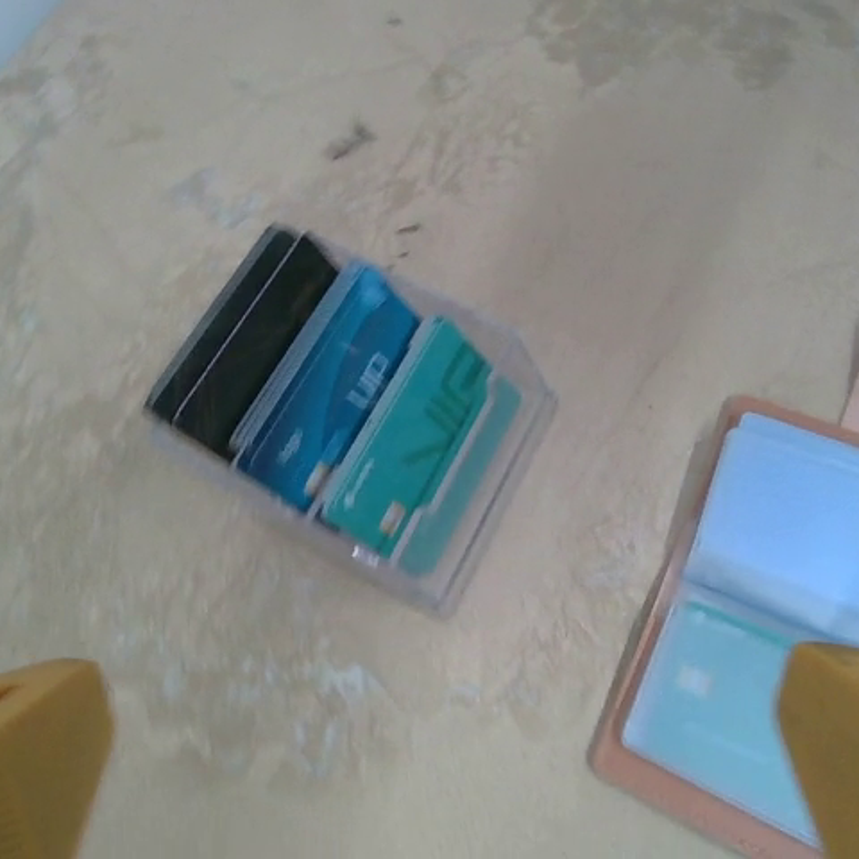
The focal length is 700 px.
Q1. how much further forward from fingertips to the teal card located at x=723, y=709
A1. Around 4.0 inches

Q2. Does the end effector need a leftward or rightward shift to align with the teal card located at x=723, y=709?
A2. Right

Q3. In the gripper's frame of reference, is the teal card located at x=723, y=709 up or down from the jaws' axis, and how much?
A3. 4.7 inches down

